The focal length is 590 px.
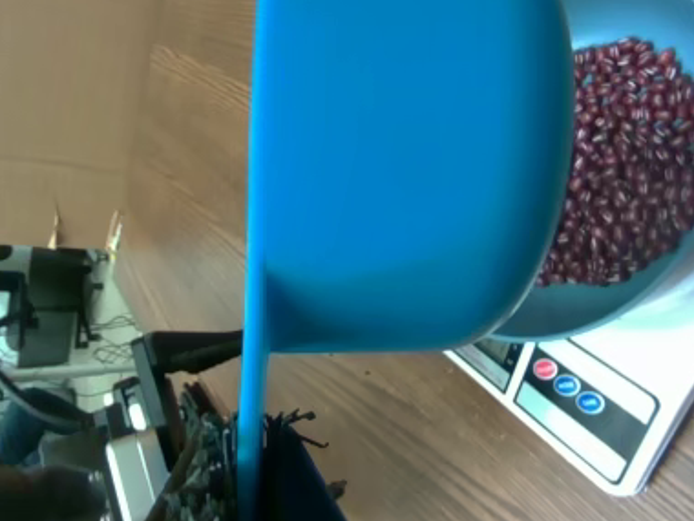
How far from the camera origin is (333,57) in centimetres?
8.8

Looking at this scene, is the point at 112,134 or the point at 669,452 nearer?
the point at 669,452

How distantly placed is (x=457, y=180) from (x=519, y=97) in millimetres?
16

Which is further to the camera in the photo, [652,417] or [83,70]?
[83,70]

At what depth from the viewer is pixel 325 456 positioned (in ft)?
1.719

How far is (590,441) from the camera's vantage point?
1.068 feet

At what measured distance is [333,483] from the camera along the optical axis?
513mm

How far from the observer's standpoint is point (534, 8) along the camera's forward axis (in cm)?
9.8

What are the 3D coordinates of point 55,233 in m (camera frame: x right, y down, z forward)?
(-0.494, -0.046, 0.945)

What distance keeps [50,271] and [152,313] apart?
3.130 metres

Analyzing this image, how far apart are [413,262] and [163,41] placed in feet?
2.965

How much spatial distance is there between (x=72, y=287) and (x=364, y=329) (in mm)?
4016

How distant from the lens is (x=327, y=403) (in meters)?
0.523

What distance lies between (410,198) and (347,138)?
1.3 centimetres

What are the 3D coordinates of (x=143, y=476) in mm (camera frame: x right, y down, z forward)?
(-90, 95, 255)

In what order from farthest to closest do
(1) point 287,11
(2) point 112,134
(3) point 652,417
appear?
(2) point 112,134, (3) point 652,417, (1) point 287,11

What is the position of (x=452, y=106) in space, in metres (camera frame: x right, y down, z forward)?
(0.016, -0.023, 0.092)

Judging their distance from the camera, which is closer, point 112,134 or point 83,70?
point 83,70

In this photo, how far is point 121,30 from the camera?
2.865 ft

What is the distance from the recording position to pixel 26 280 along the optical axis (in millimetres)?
3491

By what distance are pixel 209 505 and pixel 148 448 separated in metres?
0.226

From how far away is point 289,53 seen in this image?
0.086m

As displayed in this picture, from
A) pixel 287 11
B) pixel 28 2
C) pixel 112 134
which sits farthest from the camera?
pixel 112 134
